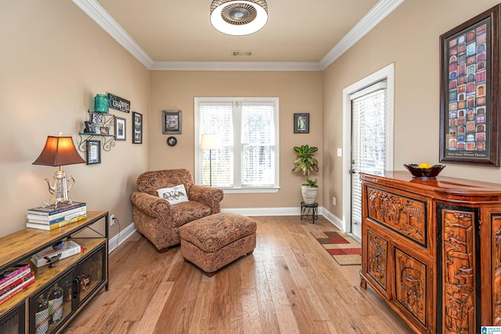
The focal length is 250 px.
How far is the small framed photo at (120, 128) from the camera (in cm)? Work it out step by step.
Endpoints: (120, 117), (120, 140)
Actual size ≈ 31.5 cm
Apparent size = 140 - 117 = 23 px
Distance from the camera = focal length × actual size / apparent size = 250 × 31.5 / 23 = 342.4 cm
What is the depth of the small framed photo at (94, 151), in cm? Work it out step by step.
Endpoints: (93, 140), (93, 164)
Actual size ≈ 27.3 cm
Apparent size = 164 - 140 = 24 px
Distance from the camera = focal length × actual size / apparent size = 250 × 27.3 / 24 = 284.4 cm
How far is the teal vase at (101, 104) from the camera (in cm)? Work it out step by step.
Endpoints: (101, 94), (101, 113)
Actual size ≈ 20.9 cm
Apparent size = 113 - 94 = 19 px
Distance from the camera = focal length × actual size / apparent size = 250 × 20.9 / 19 = 275.0 cm
